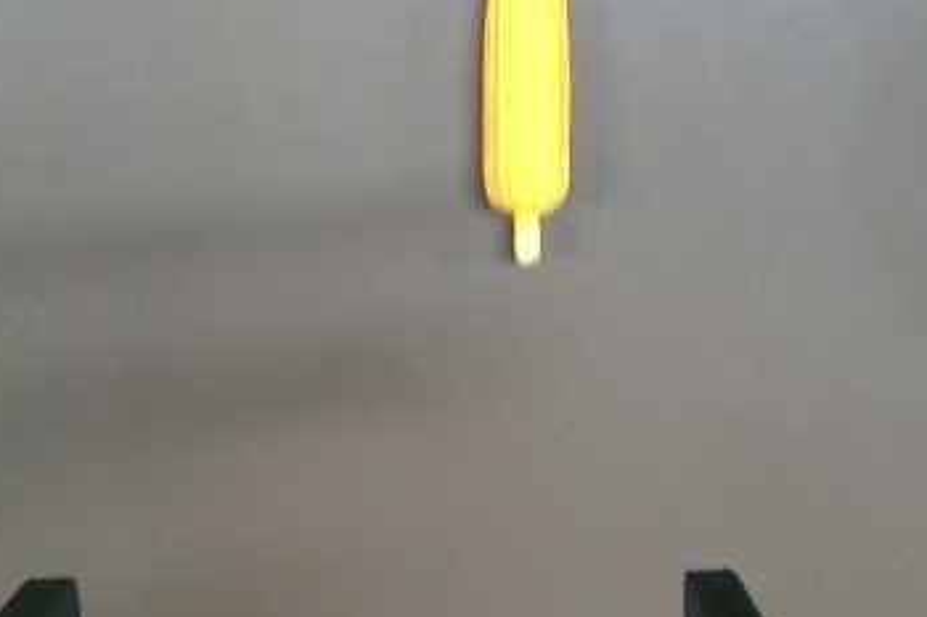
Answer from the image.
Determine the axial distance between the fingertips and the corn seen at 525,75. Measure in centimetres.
40.1 centimetres

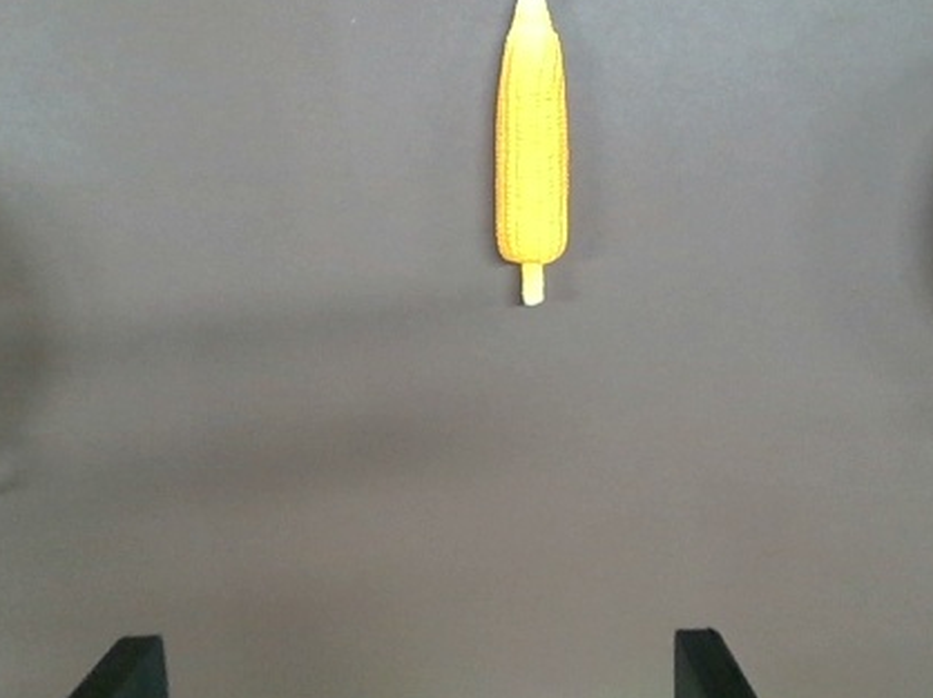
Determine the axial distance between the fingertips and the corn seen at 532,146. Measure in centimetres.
41.5 centimetres

